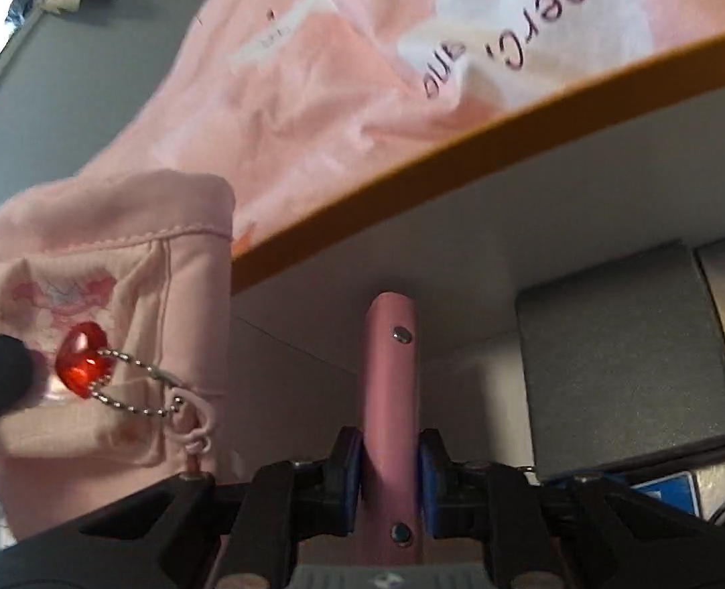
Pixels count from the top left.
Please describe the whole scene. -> A black gripper is around an upright pink object with metal rivets, above a light-coloured storage space with an orange-brown edge. On the left is a pink fabric item with a red heart charm on a ball chain, and a dark grey flat item lies on the right. Pink fabric with handwriting-style lettering is at the top.
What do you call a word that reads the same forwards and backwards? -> A palindrome
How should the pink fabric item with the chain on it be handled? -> Hold it gently by the fabric and avoid pulling on the ball chain or its loop.
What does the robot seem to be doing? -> It seems to be gripping the pink riveted object to pick it up or put it in place.
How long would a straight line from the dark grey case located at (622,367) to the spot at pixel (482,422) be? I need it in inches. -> 3.0 inches
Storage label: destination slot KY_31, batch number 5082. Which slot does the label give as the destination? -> The destination slot is KY_31.
